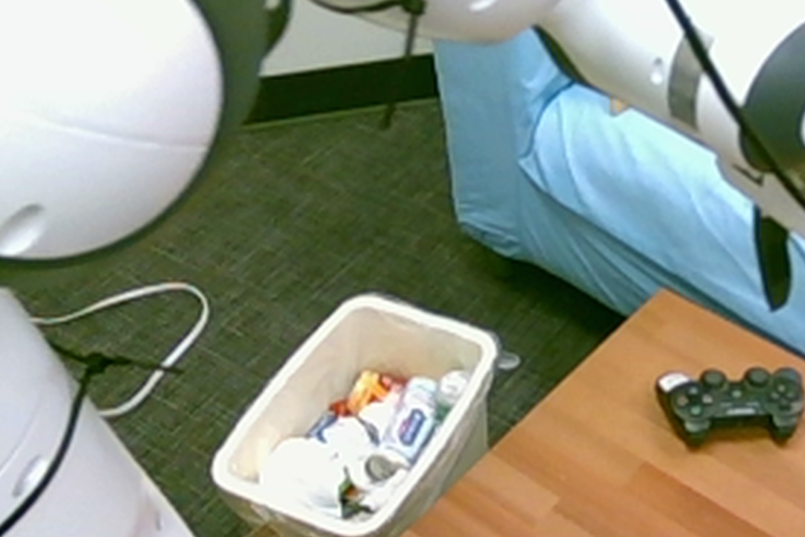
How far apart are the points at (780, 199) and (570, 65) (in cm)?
19.8
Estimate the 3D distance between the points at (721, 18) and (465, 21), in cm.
20.2
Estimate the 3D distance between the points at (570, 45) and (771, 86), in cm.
12.2
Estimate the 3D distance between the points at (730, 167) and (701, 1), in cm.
24.0
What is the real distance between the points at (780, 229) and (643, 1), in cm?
25.5
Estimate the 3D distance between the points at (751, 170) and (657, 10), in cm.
22.0
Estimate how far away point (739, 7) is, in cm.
53.8
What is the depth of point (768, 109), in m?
0.534
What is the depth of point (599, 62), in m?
0.597
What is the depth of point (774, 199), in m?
0.755
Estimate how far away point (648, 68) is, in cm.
57.2
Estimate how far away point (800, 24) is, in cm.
52.5
